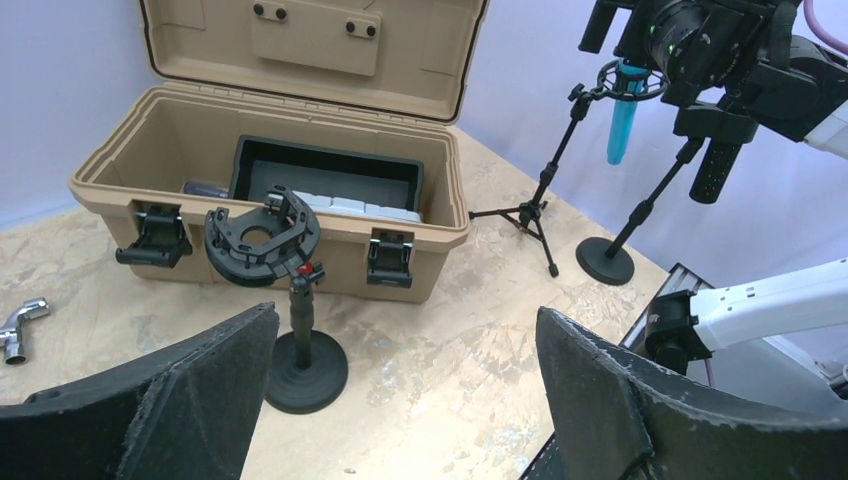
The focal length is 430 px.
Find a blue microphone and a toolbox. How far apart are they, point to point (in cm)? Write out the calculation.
Blue microphone: at (634, 80), depth ≈ 61.2 cm
Toolbox: at (328, 75), depth ≈ 64.1 cm
Gap in the image plane ≈ 44.6 cm
Depth gap = 64.1 - 61.2 = 2.9 cm
Straight-line distance = √(gap in the image plane² + depth gap²) = √(44.6² + 2.9²) = 44.7 cm
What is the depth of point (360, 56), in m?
0.616
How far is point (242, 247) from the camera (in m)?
0.382
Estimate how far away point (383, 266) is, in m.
0.517
